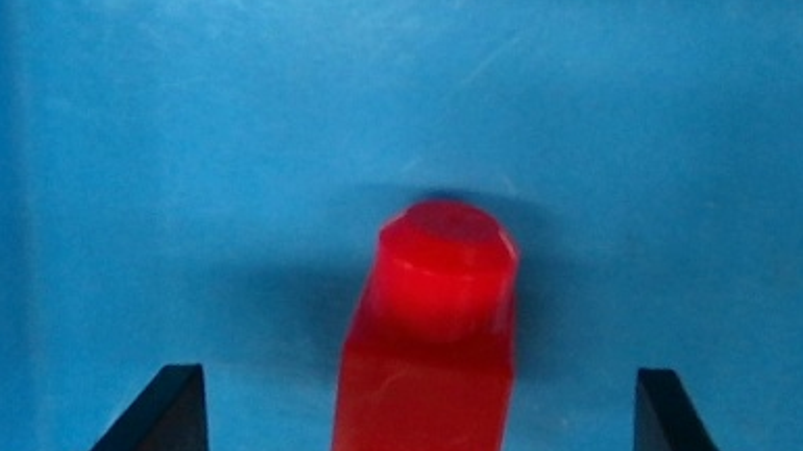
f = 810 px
<question>left/right + up/down from the gripper's centerline to the red block
Measure in mm. Answer in a sentence.</question>
<answer>I'd say 2 mm right and 13 mm up.</answer>
<question>Depth estimate for the red block, please. Measure in mm. Answer in a sentence.</question>
<answer>It's about 143 mm away.</answer>
